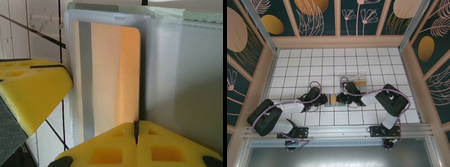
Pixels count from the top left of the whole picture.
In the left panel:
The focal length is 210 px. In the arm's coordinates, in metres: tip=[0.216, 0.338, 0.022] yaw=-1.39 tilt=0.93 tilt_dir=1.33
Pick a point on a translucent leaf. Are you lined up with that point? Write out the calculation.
Translucent leaf: at (217, 102)
Spot straight below the gripper: (154, 126)
Gap right in the picture ≈ 0.036 m
Gap up in the picture ≈ 0.023 m
Picture right, in the arm's axes = (cos(yaw), sin(yaw)) = (cos(-1.39), sin(-1.39)) = (0.180, -0.984)
Picture up, in the arm's axes = (-sin(yaw), cos(yaw)) = (0.984, 0.180)
Move = gap right × picture right + gap up × picture up = 0.036 × (0.180, -0.984) + 0.023 × (0.984, 0.180) = (0.029, -0.031) m
New position = tip + move = (0.216, 0.338) + (0.029, -0.031) = (0.245, 0.307) m
Distance to move = √(0.029² + (-0.031)²) = 0.042 m
Lined up (within 0.02 m)? 0.042 ≥ 0.02, so no
